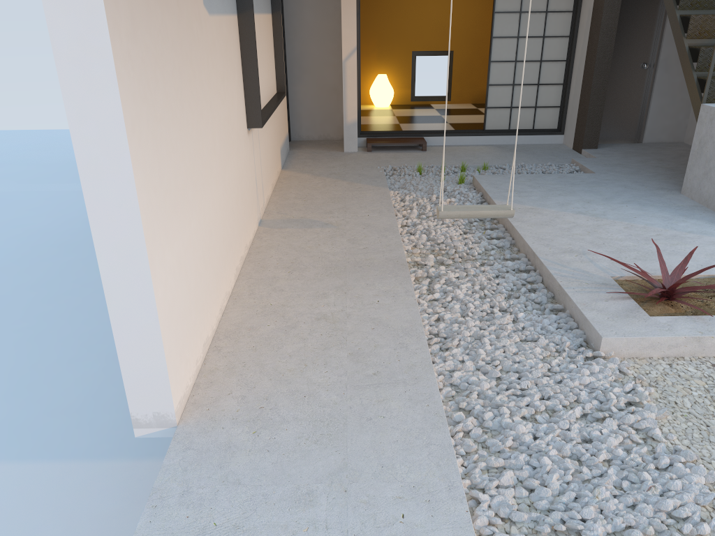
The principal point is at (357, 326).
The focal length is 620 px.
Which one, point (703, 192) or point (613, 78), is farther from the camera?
point (613, 78)

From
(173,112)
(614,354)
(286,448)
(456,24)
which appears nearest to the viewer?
(286,448)

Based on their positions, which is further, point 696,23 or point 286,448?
point 696,23

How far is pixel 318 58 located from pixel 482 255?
14.9 feet

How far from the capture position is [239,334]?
316cm

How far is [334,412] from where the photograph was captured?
2536 mm

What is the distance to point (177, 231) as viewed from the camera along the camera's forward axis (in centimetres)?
251

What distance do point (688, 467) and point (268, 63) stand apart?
468cm

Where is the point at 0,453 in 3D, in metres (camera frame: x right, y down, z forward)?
(-1.98, 0.71, 3.42)

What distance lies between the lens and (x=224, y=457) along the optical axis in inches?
89.9

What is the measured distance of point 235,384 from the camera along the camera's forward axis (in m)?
2.73

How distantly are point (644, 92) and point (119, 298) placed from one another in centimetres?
700

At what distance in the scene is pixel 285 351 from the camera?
9.84 ft

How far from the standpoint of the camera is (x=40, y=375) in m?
4.17

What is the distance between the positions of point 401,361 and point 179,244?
1.13 metres

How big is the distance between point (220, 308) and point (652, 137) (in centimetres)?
617

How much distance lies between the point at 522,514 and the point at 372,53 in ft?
29.9

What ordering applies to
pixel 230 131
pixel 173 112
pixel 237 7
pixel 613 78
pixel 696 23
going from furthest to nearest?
pixel 613 78 → pixel 696 23 → pixel 237 7 → pixel 230 131 → pixel 173 112

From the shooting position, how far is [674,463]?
2.26 meters

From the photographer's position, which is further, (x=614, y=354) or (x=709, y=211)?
(x=709, y=211)

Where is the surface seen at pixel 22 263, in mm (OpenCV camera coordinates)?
(-3292, -618, 6062)

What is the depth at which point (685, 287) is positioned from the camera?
11.0 ft

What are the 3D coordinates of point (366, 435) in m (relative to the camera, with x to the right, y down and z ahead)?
(0.03, 0.43, 2.39)
